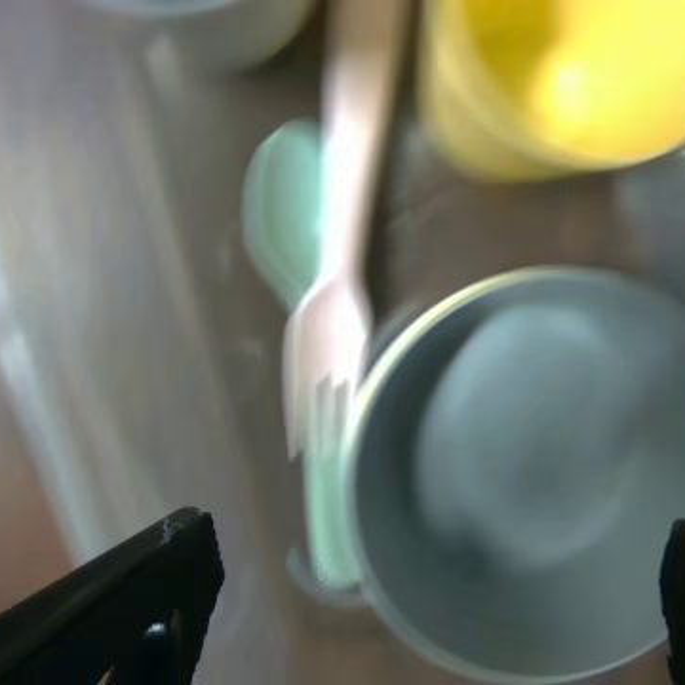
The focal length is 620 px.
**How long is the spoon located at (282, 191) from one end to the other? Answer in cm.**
Roughly 5.8 cm.

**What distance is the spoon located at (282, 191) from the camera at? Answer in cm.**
Roughly 21.2 cm.

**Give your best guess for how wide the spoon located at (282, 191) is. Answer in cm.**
Roughly 2.6 cm.

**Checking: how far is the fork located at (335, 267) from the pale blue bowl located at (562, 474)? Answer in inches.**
Roughly 4.1 in.

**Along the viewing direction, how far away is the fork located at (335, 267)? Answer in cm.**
Roughly 20.9 cm.

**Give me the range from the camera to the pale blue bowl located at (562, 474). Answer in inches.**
Roughly 8.2 in.

